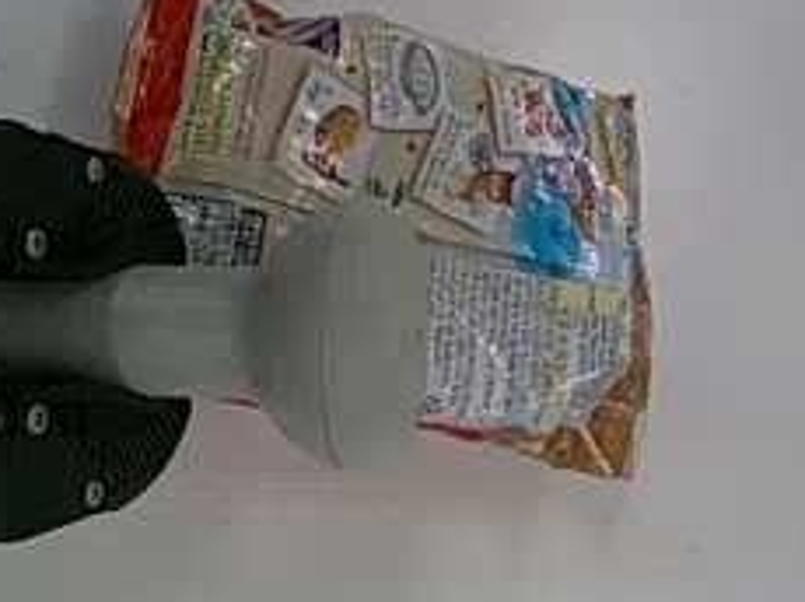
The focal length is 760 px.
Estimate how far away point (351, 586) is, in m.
0.27
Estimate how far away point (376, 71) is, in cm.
26.3
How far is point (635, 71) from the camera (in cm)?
40.0
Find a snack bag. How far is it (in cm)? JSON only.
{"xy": [285, 113], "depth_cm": 24.6}
